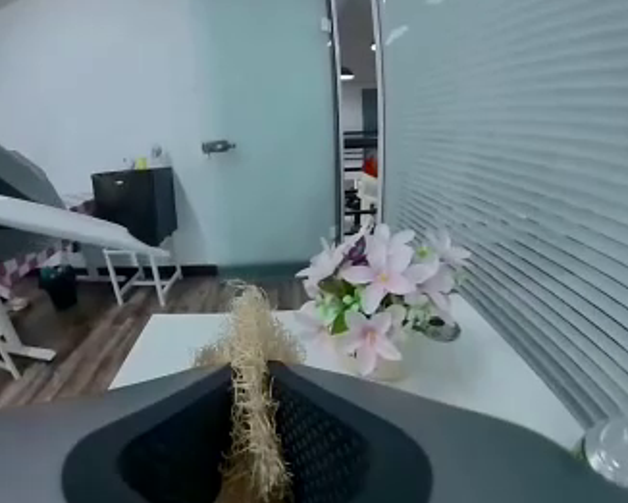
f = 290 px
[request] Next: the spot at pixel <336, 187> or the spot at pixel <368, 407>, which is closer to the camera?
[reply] the spot at pixel <368, 407>
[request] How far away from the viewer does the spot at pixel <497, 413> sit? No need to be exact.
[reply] 1 foot
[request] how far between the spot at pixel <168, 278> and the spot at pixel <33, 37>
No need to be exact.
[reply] 7 feet
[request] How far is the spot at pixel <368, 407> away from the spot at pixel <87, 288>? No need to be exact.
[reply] 8 feet
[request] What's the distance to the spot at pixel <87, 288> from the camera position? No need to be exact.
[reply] 6 feet
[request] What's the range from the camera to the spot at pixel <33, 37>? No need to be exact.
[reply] 4 feet
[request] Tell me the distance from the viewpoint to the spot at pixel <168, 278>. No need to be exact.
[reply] 7 feet
